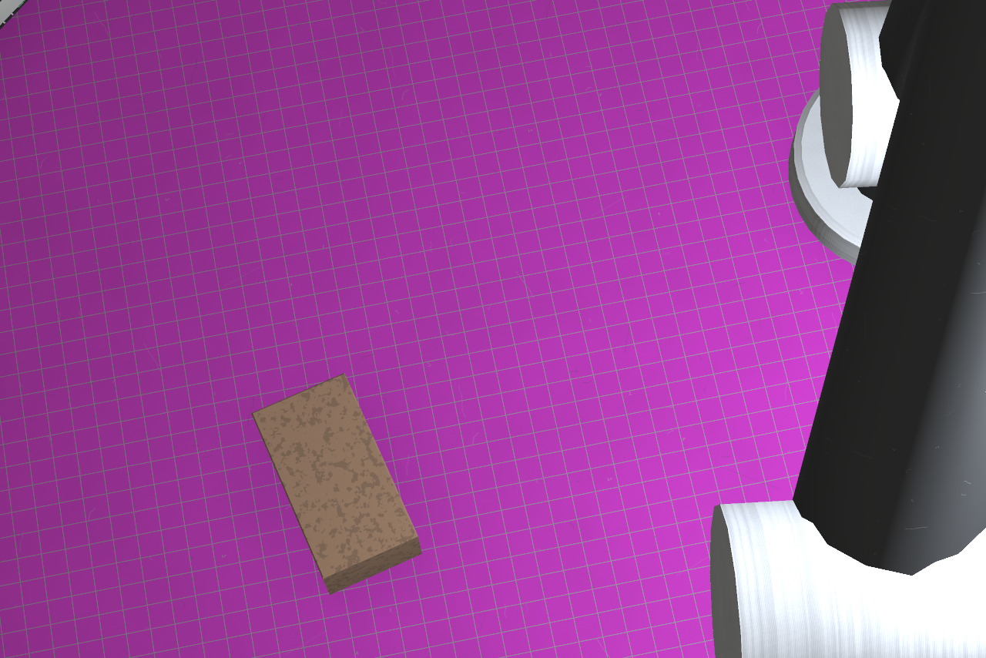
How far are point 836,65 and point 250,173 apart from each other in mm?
360

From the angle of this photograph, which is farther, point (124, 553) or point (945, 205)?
point (124, 553)

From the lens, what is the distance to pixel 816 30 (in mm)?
1231

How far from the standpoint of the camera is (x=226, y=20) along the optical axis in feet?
4.067

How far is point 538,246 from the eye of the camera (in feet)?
3.893

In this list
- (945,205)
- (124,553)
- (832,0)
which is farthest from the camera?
(832,0)

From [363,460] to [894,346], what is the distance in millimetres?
425

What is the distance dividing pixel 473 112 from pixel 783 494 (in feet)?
0.982

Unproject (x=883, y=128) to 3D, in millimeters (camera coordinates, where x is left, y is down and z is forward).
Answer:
(-205, -105, 1045)

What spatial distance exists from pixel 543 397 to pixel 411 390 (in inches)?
3.02

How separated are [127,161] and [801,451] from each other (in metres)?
0.439

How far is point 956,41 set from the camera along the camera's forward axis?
727 millimetres

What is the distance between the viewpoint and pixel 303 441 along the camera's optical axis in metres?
1.103

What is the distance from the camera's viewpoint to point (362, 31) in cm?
123.5

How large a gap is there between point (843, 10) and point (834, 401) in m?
0.362

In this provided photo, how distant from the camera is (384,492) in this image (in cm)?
109.3

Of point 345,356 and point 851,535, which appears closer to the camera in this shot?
point 851,535

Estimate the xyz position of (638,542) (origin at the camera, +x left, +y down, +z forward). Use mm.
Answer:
(-83, 121, 1126)

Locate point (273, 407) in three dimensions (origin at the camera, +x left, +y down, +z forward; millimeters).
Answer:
(123, 44, 1110)

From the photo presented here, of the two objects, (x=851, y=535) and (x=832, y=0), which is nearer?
(x=851, y=535)

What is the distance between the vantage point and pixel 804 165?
3.816 ft

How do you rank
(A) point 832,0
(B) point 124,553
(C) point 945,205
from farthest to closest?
(A) point 832,0 > (B) point 124,553 > (C) point 945,205

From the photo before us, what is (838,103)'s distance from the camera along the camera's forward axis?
1080mm
